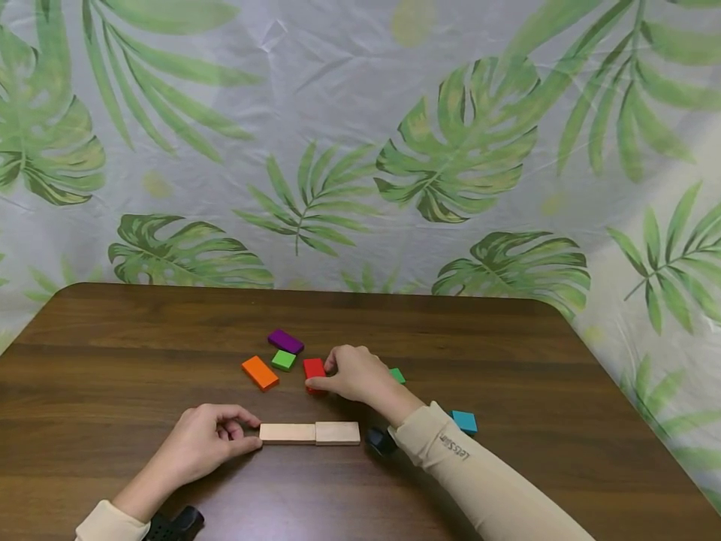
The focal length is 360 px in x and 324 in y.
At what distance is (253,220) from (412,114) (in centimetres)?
29.3

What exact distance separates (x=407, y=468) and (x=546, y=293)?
0.511 metres

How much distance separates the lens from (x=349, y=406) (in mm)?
528

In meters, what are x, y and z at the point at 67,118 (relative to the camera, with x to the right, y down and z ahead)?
(-0.401, -0.233, 0.452)

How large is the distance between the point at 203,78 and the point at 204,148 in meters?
0.099

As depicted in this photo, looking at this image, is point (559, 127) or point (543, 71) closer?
point (543, 71)

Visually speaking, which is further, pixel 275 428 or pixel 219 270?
pixel 219 270

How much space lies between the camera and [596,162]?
57.6 cm

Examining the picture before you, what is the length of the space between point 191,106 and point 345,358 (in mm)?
423

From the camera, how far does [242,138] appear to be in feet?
1.580

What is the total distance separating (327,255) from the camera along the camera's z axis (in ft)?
2.176

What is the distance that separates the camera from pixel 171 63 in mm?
410

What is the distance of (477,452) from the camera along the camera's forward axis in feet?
1.272

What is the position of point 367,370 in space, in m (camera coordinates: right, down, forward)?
(0.008, 0.142, 0.468)

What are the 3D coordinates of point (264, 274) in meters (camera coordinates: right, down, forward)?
(-0.187, 0.008, 0.688)

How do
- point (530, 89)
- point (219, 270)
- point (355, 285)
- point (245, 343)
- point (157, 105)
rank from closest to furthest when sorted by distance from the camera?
1. point (157, 105)
2. point (530, 89)
3. point (245, 343)
4. point (219, 270)
5. point (355, 285)

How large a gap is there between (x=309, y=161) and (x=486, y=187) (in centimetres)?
27.7

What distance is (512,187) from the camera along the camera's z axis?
1.946ft

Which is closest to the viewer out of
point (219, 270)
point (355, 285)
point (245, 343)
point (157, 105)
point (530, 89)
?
point (157, 105)

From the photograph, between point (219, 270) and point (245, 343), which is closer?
point (245, 343)

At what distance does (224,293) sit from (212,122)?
361mm

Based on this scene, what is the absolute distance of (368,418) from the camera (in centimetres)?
50.7

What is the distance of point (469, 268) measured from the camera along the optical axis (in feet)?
2.364
